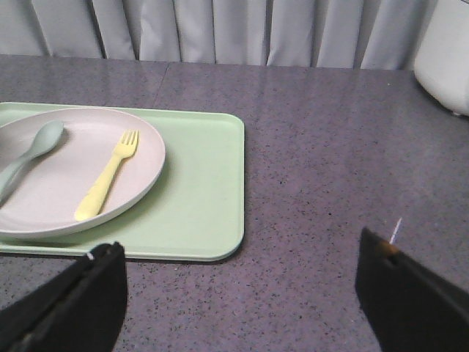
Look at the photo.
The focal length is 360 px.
Q1. What's the fingertip-to-target distance if the target is the light-green tray at (189, 218), in inches? Format: JSON
A1. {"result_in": 10.5}

Q2. In the direction the gripper is pointing, how far off is the plate at (51, 186), in inches? Format: JSON
A2. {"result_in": 10.7}

Q3. Left of the end effector or right of it, where's the plate at (51, 186)? Format: JSON
A3. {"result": "left"}

